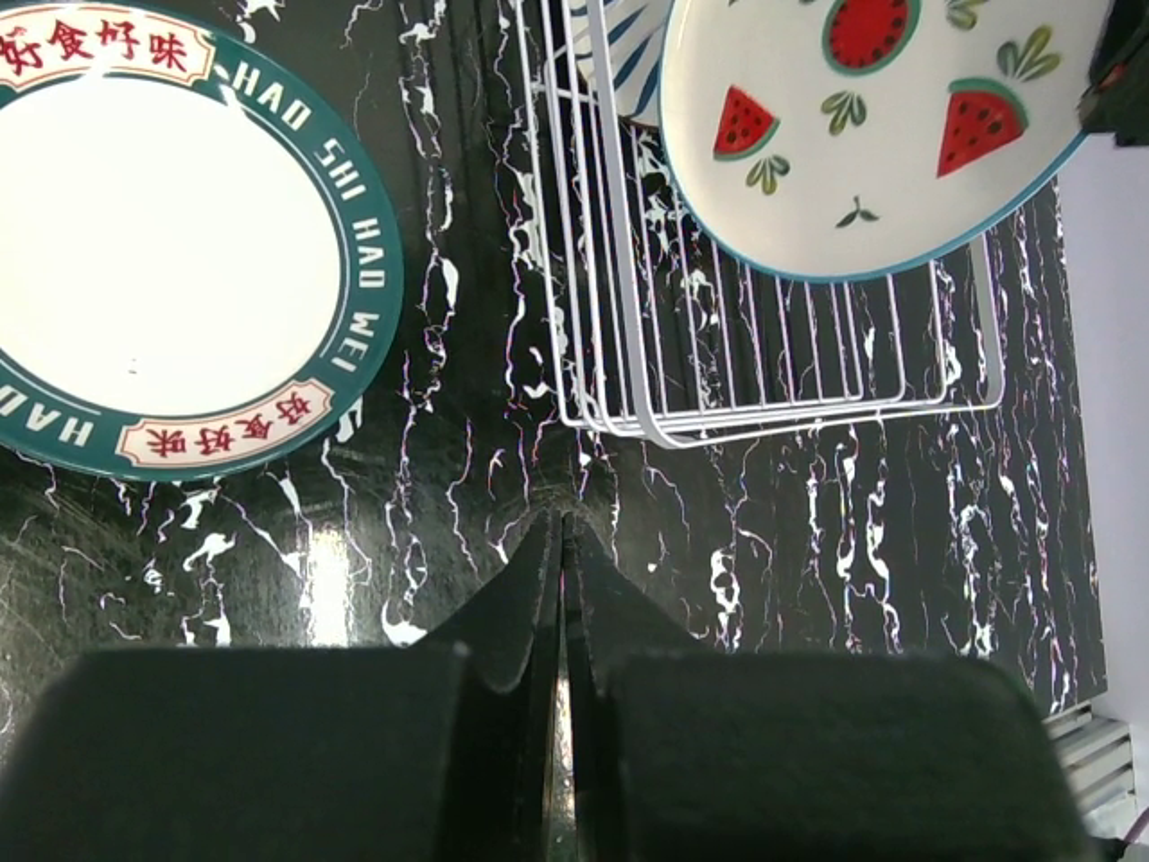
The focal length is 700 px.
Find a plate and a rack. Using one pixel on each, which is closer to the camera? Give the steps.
Plate: pixel (848, 139), depth ~ 29.9 cm
Rack: pixel (684, 349), depth ~ 46.8 cm
Comparison: 29.9 < 46.8
Closer: plate
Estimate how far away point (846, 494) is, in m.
0.546
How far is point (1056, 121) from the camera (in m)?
0.246
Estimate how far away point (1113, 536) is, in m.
0.768
